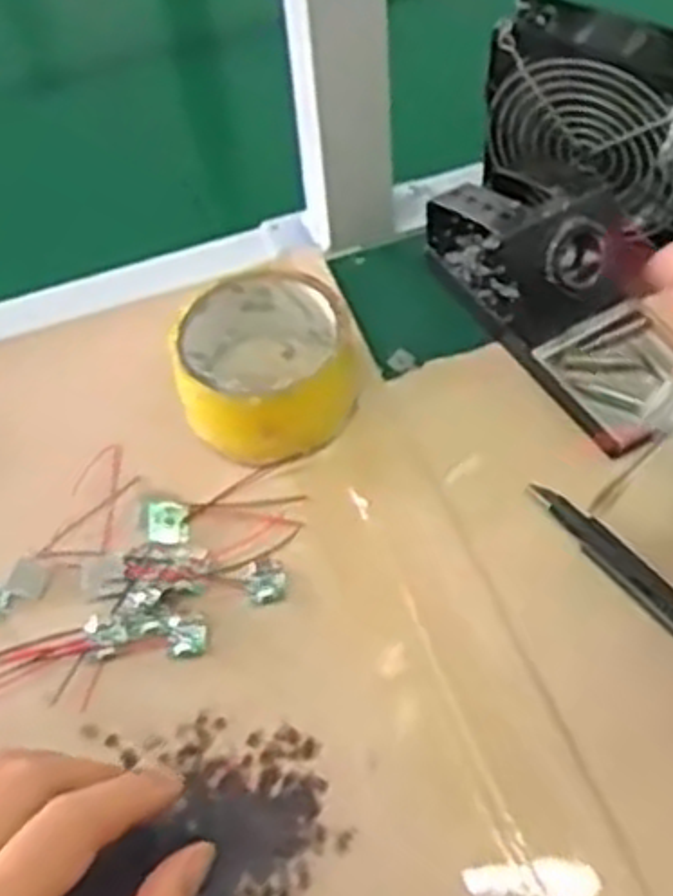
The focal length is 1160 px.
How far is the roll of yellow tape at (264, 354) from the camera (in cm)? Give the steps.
Edges: (264, 267), (264, 465)
Actual size ≈ 9.7 cm
Apparent size = 465 − 267 = 198 px
Distance from the camera = focal length × actual size ÷ apparent size = 1160 × 9.7 ÷ 198 = 56.8 cm
